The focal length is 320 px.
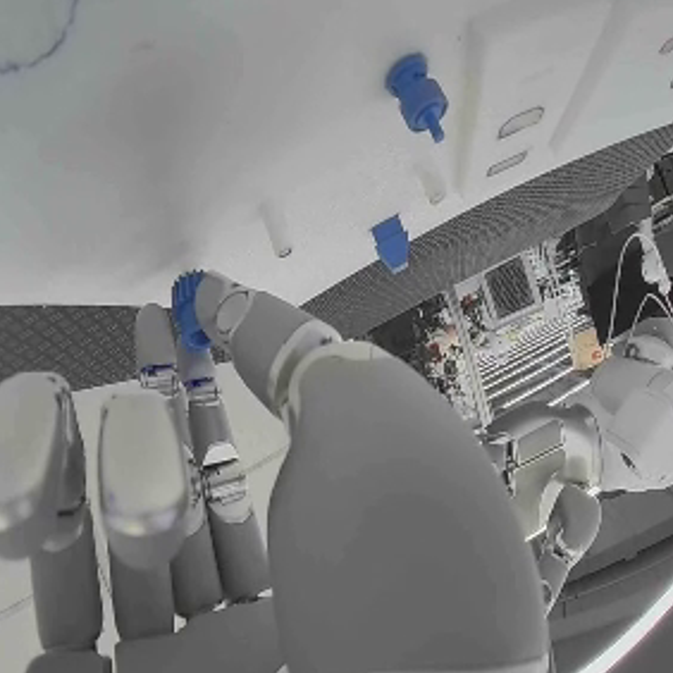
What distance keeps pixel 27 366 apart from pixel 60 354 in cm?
2.0

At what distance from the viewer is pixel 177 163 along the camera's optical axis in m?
0.086

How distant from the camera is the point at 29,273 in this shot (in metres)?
0.077

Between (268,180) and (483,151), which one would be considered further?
(483,151)

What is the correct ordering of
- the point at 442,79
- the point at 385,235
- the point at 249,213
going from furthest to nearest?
1. the point at 385,235
2. the point at 249,213
3. the point at 442,79

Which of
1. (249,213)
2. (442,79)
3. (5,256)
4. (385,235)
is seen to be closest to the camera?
(5,256)

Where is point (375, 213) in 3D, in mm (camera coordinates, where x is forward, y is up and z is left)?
(184, 57, -23)

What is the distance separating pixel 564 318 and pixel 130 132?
404.3cm

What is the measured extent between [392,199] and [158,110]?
133 millimetres

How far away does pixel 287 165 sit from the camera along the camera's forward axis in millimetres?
114

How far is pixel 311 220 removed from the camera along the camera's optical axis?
161 mm

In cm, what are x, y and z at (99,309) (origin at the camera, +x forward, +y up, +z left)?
(12.6, 1.5, 11.0)

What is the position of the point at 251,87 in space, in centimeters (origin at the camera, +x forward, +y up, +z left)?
(7.7, 5.5, 2.0)

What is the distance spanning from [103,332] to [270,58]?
0.146m

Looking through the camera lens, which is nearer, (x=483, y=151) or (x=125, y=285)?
(x=125, y=285)

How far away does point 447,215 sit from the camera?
23.6 centimetres

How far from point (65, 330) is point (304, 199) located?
0.125 metres

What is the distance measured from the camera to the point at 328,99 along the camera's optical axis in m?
0.094

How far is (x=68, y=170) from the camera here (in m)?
0.061

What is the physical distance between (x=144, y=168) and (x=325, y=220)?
0.332 feet

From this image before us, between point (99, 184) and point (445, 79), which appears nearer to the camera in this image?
point (99, 184)

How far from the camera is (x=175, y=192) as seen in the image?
0.312 ft

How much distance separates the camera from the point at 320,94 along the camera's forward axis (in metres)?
0.091
